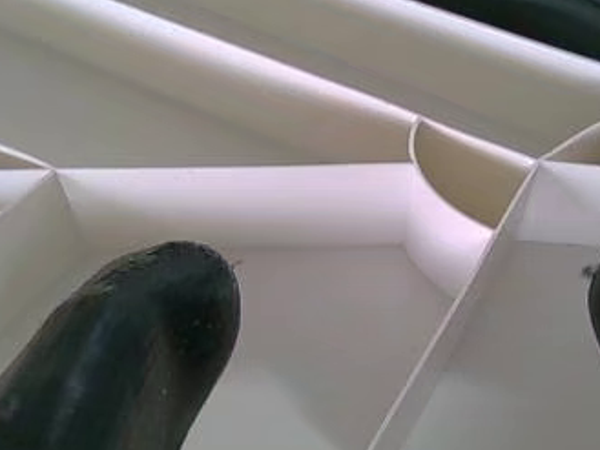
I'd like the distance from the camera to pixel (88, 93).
Approximately 31.3 centimetres
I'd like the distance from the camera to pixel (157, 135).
Approximately 29.5 centimetres
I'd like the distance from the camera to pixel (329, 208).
Approximately 23.9 centimetres
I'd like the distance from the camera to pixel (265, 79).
Approximately 28.3 centimetres
